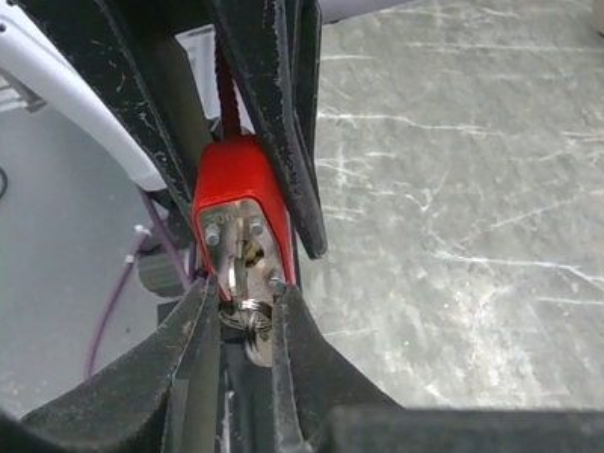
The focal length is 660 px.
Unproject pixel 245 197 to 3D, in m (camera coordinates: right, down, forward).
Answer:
(-0.013, -0.007, 0.147)

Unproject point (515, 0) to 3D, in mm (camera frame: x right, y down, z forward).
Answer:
(220, -234, 682)

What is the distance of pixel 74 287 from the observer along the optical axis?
63.5cm

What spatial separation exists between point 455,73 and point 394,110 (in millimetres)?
72

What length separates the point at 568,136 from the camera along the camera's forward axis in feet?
1.930

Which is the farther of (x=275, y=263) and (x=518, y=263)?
(x=518, y=263)

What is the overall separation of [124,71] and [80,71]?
0.010 meters

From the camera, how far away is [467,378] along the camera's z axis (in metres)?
0.508

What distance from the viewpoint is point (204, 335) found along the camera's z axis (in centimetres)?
10.8

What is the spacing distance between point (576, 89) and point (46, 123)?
57.8 centimetres

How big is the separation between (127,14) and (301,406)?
0.367 ft

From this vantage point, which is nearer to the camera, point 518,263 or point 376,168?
point 518,263

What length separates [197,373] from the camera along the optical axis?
94 millimetres

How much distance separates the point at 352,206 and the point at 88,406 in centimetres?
53.8

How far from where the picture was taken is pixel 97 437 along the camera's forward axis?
6.5cm

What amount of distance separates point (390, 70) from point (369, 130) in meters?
0.078

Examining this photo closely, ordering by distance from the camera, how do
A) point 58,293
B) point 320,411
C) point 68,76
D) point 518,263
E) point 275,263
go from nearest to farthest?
point 320,411 < point 275,263 < point 68,76 < point 518,263 < point 58,293

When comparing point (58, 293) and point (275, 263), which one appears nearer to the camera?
point (275, 263)

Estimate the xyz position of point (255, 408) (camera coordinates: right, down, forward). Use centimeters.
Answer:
(-3.8, 14.7, 53.3)

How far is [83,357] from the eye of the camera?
1.949 ft

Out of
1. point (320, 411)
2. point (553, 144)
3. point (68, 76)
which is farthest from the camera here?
point (553, 144)

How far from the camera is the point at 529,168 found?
0.582m

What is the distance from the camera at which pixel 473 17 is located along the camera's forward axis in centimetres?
68.5
